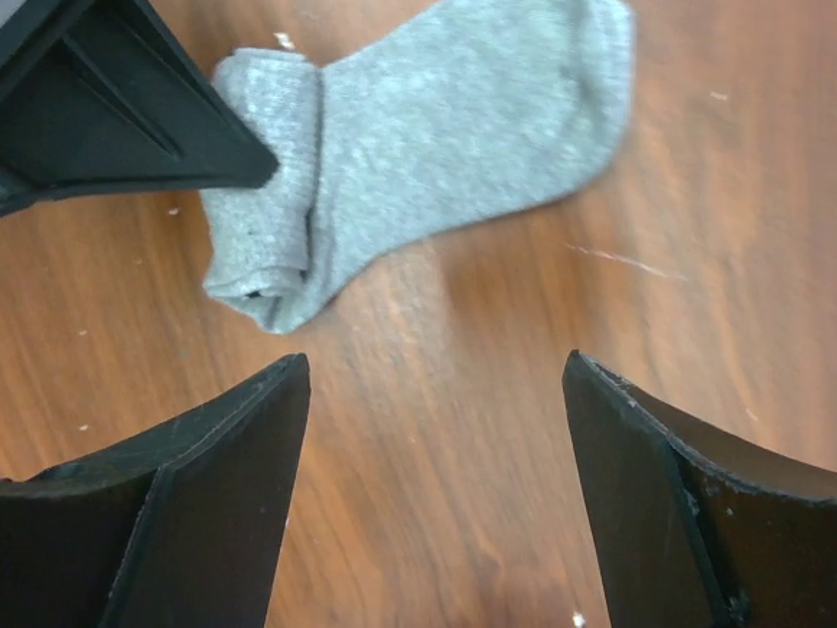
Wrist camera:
Prompt: Check whether the grey knitted sock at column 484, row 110 sits less than 3 inches away from the jaw tips.
Response: no

